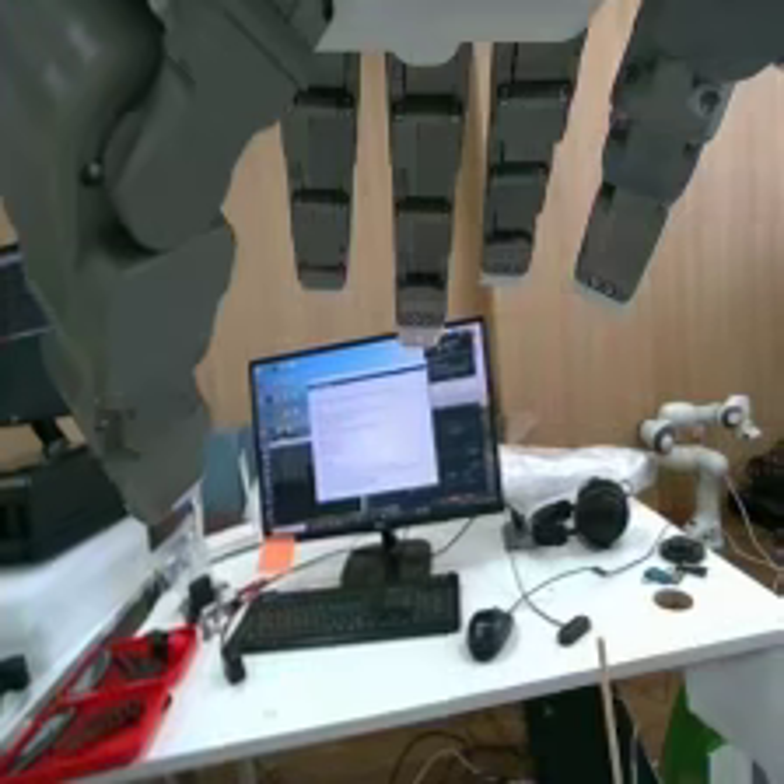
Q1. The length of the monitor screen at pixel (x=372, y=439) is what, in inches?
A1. close to 20.7 inches

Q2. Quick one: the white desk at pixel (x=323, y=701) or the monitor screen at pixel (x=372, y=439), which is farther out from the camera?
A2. It would be the monitor screen.

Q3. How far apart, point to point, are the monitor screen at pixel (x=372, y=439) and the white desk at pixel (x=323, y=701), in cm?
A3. Around 43.9 centimeters, point to point.

